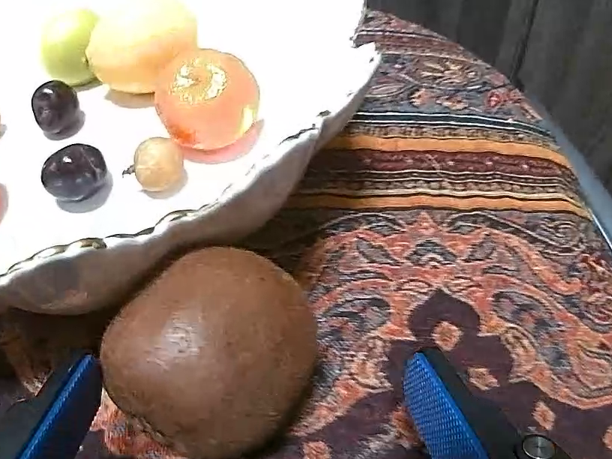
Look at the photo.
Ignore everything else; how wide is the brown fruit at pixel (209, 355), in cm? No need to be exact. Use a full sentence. A gripper closing on the brown fruit at pixel (209, 355) needs an opening of about 5 cm.
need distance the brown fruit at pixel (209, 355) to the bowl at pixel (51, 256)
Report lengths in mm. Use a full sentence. The Euclidean distance from the brown fruit at pixel (209, 355) to the bowl at pixel (51, 256) measures 44 mm.
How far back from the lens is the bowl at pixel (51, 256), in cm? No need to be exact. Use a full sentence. In camera coordinates, the bowl at pixel (51, 256) has a depth of 10 cm.
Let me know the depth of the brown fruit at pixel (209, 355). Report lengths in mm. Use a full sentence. Seen from the camera, the brown fruit at pixel (209, 355) lies at a depth of 108 mm.
